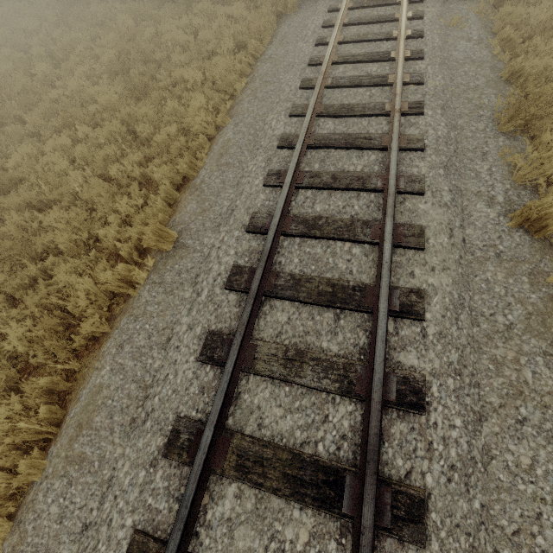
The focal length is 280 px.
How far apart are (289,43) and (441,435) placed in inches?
371

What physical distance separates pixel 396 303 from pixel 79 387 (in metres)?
4.49

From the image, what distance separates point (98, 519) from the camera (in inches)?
111

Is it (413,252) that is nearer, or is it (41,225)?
(413,252)

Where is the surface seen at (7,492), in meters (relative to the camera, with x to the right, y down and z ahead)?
(-3.23, 2.60, 3.32)

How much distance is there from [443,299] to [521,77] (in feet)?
17.9

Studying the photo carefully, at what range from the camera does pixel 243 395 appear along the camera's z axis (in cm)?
308

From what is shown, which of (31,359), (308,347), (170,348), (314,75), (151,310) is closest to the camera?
(308,347)

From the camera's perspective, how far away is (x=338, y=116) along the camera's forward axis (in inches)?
209

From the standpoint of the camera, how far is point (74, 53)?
413 inches

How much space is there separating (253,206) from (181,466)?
355 cm

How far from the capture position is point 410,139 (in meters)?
4.63

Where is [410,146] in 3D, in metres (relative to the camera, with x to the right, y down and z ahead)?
(2.21, -2.14, 4.55)

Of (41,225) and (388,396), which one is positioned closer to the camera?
(388,396)

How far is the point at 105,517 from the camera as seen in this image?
2.77 meters

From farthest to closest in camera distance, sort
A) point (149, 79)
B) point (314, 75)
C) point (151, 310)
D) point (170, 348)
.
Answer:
point (149, 79) → point (314, 75) → point (151, 310) → point (170, 348)

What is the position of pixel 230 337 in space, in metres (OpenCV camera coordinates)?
(-0.57, 0.75, 3.38)

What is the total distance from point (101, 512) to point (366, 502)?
2.65 m

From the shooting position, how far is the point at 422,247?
3.59 m

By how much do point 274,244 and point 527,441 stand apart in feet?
11.2

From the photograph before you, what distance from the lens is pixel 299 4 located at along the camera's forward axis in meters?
9.03

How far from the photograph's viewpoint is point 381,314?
120 inches
